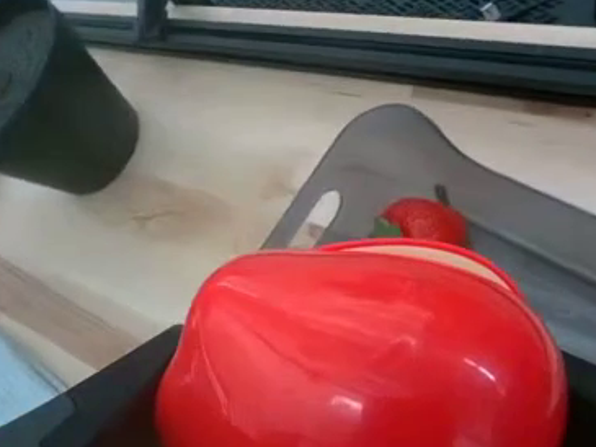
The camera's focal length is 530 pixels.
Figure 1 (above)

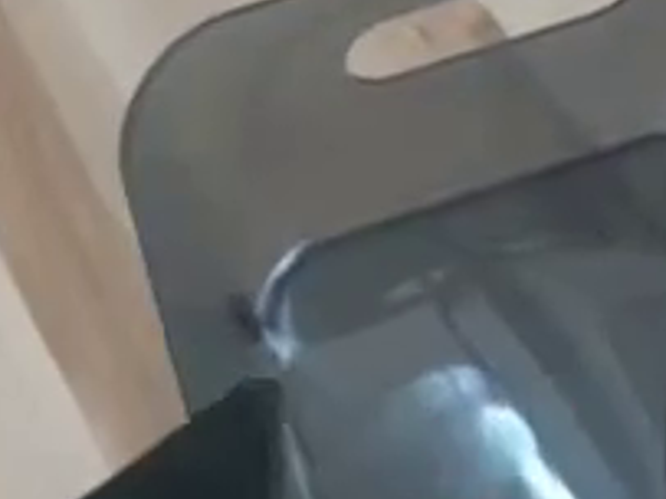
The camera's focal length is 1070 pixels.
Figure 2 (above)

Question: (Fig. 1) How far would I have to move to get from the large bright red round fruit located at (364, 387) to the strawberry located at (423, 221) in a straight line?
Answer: As the crow flies, the large bright red round fruit located at (364, 387) to the strawberry located at (423, 221) is 181 mm.

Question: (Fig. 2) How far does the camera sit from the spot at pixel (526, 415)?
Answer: Seen from the camera, the spot at pixel (526, 415) lies at a depth of 229 mm.

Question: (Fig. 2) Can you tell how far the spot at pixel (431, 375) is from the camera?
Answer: The z-distance from the camera to the spot at pixel (431, 375) is 233 mm.

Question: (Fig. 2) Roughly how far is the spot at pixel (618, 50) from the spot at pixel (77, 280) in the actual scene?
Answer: Going straight from the spot at pixel (618, 50) to the spot at pixel (77, 280) covers 130 mm.

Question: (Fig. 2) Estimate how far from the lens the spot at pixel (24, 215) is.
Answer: The estimated depth of the spot at pixel (24, 215) from the camera is 254 mm.

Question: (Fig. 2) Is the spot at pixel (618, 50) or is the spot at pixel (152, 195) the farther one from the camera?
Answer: Comparing how far the spot at pixel (618, 50) and the spot at pixel (152, 195) are from the camera, the farther is the spot at pixel (618, 50).

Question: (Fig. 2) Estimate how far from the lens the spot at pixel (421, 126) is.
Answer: The estimated depth of the spot at pixel (421, 126) from the camera is 219 mm.

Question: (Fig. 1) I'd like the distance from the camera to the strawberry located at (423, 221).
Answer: The distance from the camera to the strawberry located at (423, 221) is 239 mm.

